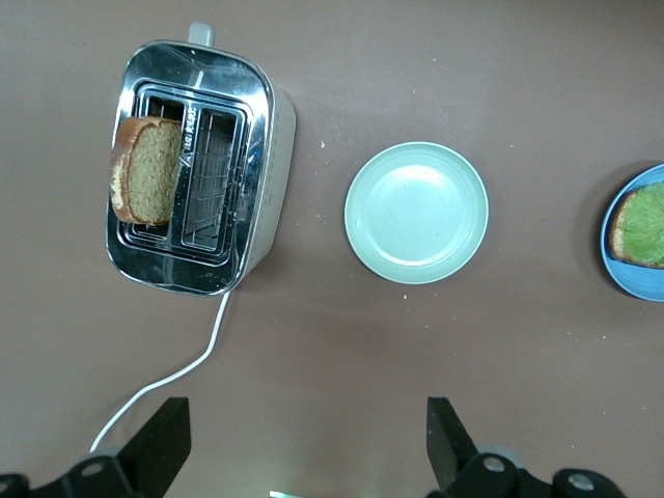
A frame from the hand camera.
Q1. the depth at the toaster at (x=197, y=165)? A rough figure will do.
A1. 41 centimetres.

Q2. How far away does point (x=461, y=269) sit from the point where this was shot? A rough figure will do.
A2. Looks like 60 centimetres.

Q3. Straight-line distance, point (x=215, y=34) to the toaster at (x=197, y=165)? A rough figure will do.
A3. Estimated: 25 centimetres.

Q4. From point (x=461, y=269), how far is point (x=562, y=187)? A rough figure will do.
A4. Approximately 18 centimetres.

